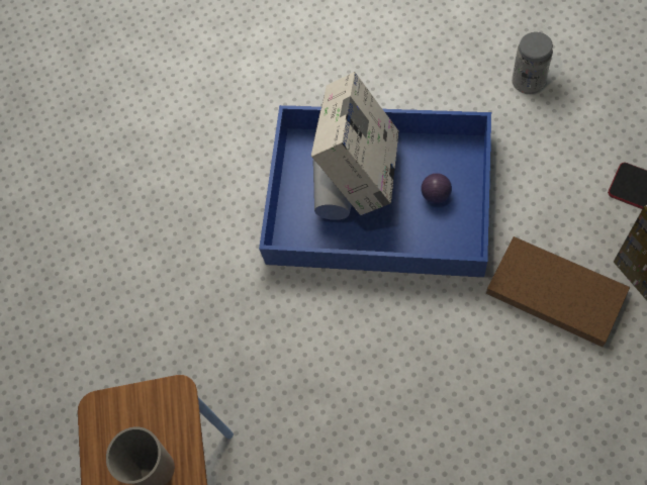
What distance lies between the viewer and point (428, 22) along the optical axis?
1.760 meters

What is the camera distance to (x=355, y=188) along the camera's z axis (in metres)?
1.455

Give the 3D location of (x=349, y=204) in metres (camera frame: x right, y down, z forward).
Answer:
(0.047, -0.069, 1.541)

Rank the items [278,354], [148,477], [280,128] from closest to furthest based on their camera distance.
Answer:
[148,477] < [278,354] < [280,128]

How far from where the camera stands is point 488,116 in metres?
1.569

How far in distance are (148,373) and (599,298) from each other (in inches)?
31.52

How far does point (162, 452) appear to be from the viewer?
1.039 meters

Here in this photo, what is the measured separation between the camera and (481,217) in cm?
156.7

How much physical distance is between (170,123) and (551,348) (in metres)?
0.861

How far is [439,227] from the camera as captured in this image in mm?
1567

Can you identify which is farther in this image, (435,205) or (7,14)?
(7,14)

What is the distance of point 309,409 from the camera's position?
1.456 m

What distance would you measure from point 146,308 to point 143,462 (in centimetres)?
47.5

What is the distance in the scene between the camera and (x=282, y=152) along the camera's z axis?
5.389 feet

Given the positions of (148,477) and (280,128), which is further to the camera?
(280,128)

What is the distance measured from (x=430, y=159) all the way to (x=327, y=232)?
247 millimetres

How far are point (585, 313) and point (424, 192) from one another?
35.6 centimetres

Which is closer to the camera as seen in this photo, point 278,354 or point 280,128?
point 278,354

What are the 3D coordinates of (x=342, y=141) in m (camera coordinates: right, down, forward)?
(0.031, -0.164, 1.387)

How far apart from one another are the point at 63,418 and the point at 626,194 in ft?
3.573

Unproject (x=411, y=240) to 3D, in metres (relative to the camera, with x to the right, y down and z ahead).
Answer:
(0.163, -0.003, 1.562)

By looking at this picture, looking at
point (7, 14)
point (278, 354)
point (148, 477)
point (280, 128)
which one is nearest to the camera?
point (148, 477)

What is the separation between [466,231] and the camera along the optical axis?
1558 mm
